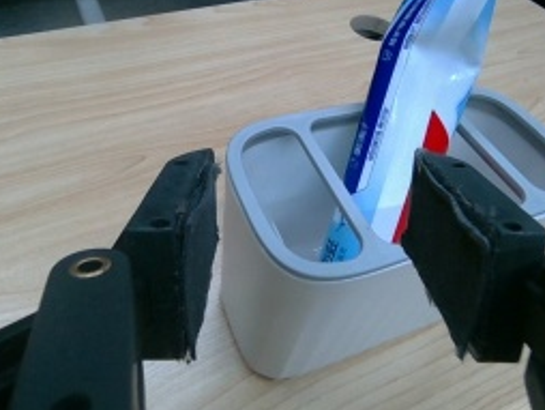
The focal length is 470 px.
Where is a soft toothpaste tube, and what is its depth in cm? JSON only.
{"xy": [434, 41], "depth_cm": 18.7}
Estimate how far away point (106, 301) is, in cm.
6.0
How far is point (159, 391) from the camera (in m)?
0.224
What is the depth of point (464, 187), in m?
0.085
